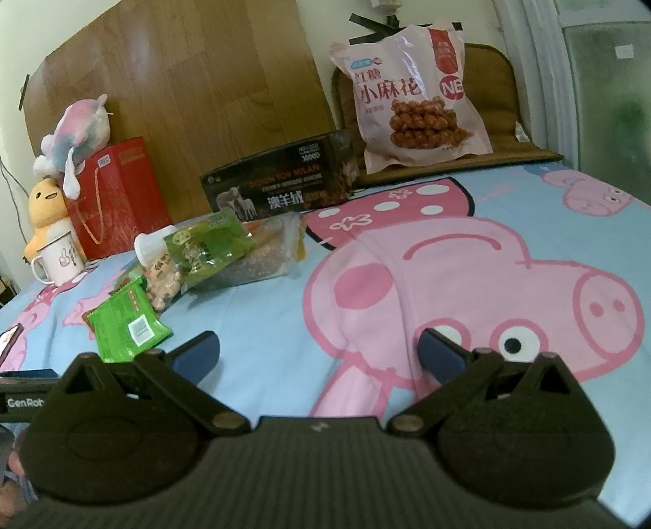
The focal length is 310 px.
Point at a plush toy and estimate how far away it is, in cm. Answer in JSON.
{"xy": [82, 133], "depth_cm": 41.8}
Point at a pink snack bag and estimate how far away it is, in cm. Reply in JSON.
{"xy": [417, 118], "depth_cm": 39.4}
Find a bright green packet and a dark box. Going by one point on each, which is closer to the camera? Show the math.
Bright green packet: pixel (116, 327), depth ≈ 19.8 cm
Dark box: pixel (310, 173), depth ≈ 36.3 cm
Comparison: 19.8 < 36.3
Answer: bright green packet
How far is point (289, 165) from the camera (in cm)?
36.4
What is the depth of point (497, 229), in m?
0.202
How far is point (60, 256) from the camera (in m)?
0.455
